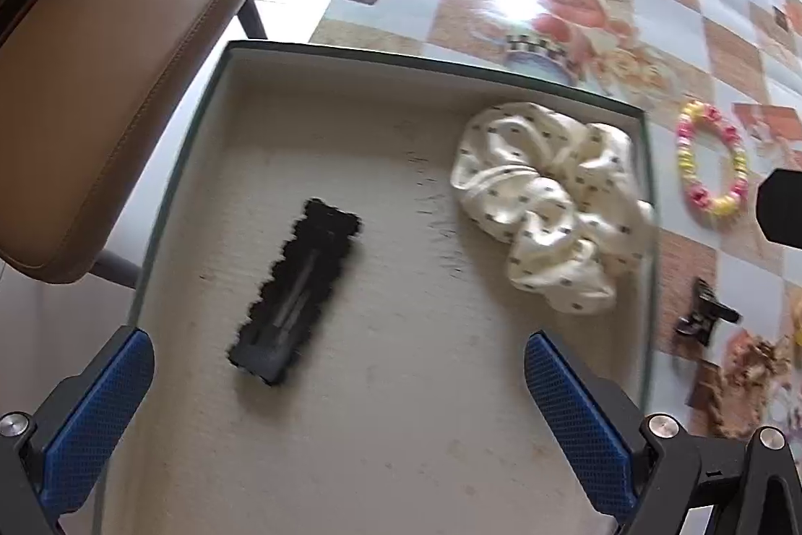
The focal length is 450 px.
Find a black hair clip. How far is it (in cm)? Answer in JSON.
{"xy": [305, 270], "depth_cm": 18.9}
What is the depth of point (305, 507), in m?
0.159
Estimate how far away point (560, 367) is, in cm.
8.8
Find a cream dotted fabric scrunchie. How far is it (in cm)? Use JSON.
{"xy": [547, 182], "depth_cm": 17.0}
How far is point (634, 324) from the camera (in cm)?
15.5
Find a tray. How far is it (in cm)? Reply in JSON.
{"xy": [398, 492], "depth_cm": 15.9}
